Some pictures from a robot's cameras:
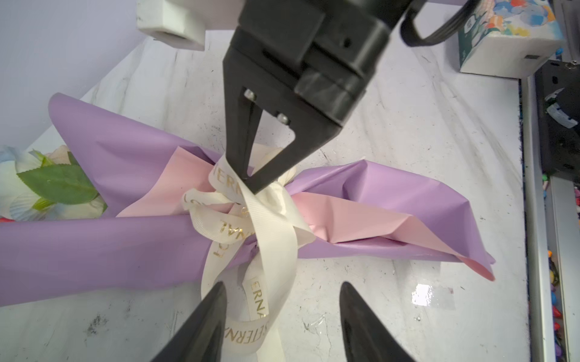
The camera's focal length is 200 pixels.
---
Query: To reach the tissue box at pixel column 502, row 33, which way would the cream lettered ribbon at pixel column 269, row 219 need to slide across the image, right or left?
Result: right
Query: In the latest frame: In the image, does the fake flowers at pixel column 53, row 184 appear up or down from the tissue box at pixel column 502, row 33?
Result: down
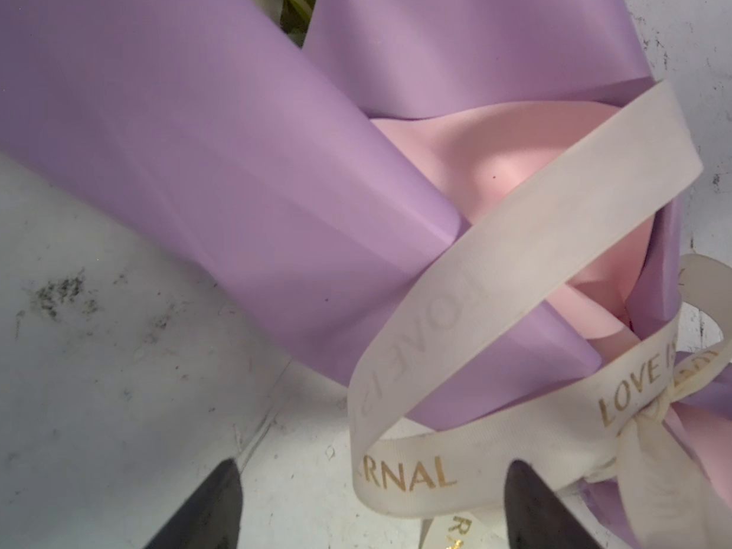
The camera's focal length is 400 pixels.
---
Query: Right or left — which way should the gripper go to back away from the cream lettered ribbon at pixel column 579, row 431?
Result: left
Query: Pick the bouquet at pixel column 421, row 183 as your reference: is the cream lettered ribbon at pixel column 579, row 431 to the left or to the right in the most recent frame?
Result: right
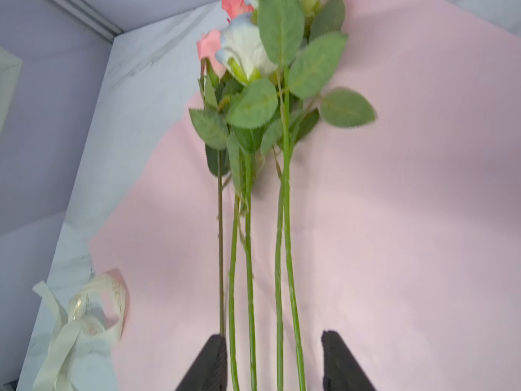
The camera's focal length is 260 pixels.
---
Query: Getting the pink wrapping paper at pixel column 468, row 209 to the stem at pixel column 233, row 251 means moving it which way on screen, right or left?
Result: left
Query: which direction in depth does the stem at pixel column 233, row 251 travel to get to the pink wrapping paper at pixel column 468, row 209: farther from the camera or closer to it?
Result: closer
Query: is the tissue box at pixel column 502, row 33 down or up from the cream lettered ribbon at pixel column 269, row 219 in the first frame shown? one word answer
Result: up
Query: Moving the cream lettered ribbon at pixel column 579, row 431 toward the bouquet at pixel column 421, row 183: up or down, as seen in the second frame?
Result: up
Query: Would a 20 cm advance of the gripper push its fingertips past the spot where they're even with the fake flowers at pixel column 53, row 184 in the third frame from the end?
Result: yes
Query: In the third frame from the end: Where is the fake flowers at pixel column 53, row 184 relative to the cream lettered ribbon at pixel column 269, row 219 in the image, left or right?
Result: left
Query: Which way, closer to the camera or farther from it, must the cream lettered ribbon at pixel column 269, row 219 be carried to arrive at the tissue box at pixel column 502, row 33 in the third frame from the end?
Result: farther
